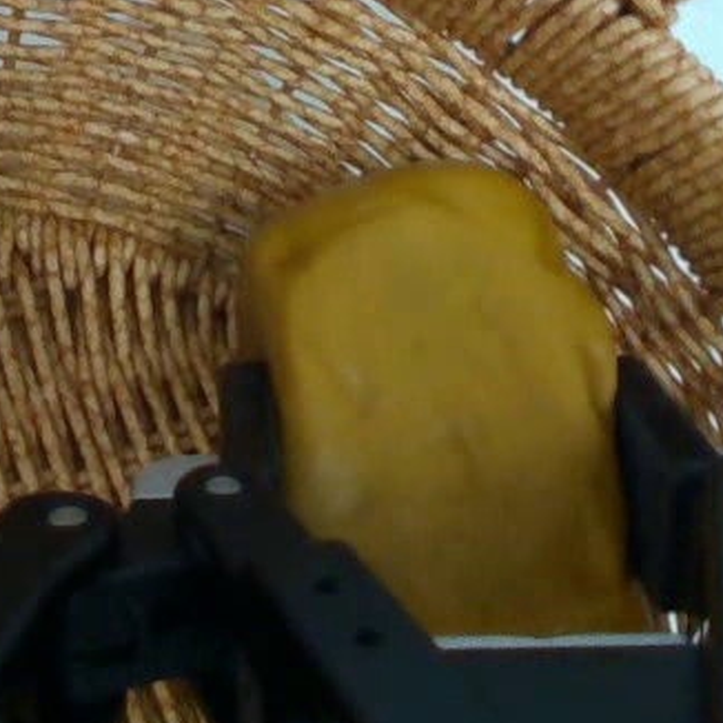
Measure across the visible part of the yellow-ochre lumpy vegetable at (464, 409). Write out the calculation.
Real span ≈ 5.3 cm
Edge pixels: (222, 448), (614, 385)
Apparent span = sqrt((614 - 222)^2 + (448 - 385)^2) = 397 px
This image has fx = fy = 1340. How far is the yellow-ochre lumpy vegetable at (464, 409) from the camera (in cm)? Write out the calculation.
Depth = focal length * real span / apparent span = 1340 * 5.3 / 397 = 17.9 cm
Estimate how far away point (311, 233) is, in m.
0.191
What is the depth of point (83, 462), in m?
0.224
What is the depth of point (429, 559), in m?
0.167
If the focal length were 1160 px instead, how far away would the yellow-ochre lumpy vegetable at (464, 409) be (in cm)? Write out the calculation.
Depth = focal length * real span / apparent span = 1160 * 5.3 / 397 = 15.5 cm
